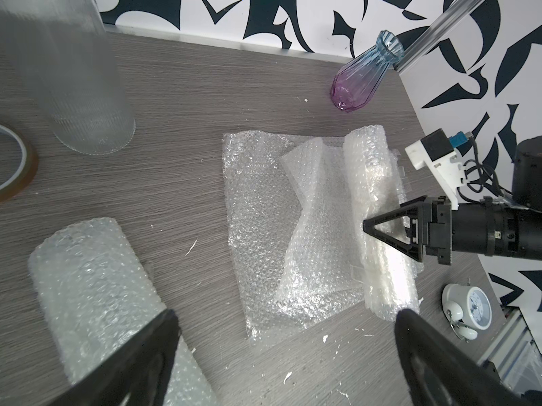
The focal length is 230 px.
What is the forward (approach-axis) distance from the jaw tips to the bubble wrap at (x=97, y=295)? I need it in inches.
3
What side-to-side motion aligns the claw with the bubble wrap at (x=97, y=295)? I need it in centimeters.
16 to the left
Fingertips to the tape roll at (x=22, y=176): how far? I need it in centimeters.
33
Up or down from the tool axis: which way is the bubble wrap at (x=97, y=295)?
down
